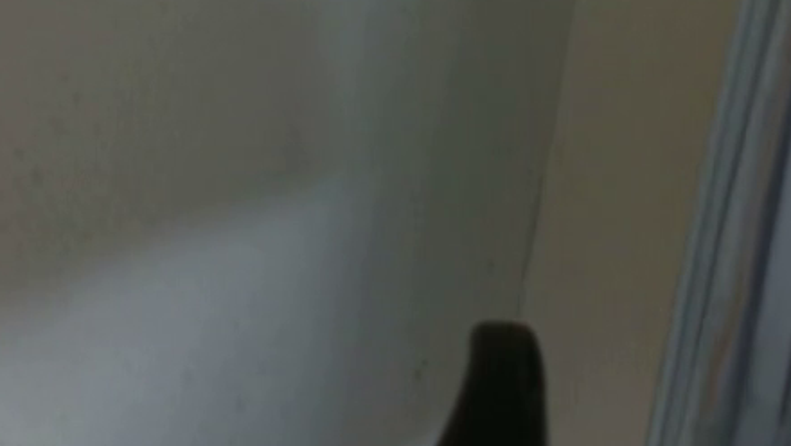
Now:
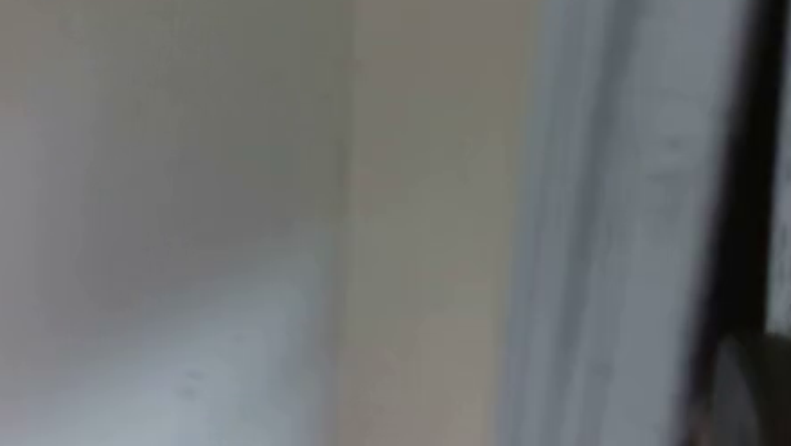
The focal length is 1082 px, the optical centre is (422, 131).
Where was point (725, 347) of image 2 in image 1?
on the gripper
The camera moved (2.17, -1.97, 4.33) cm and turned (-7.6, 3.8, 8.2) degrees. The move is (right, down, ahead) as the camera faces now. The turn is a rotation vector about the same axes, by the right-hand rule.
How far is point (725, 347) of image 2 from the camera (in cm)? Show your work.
Same point in image 1: it moves with the camera, so can't triangulate
Depth by eye ≈ 10.8 cm
